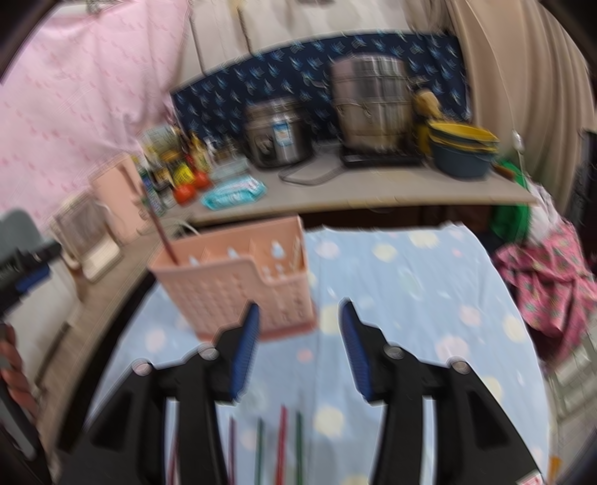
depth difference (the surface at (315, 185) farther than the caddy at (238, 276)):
401 mm.
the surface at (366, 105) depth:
546 mm.
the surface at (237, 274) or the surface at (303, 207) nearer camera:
The surface at (237, 274).
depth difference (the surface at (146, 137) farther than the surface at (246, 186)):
172 mm.
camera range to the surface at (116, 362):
280 mm.
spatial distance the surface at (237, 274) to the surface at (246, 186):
471 mm.
